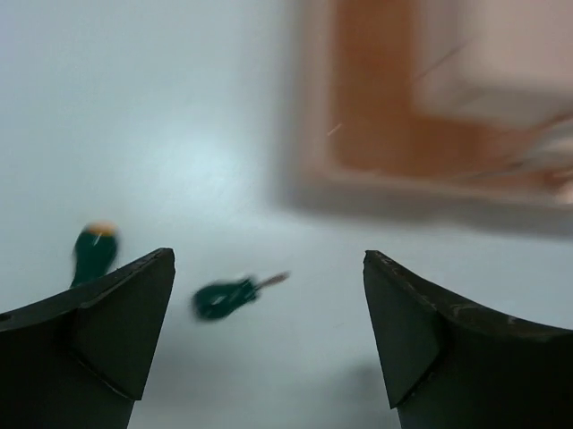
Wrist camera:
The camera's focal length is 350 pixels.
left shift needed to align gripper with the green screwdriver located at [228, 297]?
Yes
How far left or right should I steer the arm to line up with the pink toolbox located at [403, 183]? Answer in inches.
Right by 6.0 in
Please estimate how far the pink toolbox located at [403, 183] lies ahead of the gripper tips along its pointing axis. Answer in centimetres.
22.0 cm
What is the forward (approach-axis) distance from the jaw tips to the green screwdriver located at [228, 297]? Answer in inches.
3.0 in
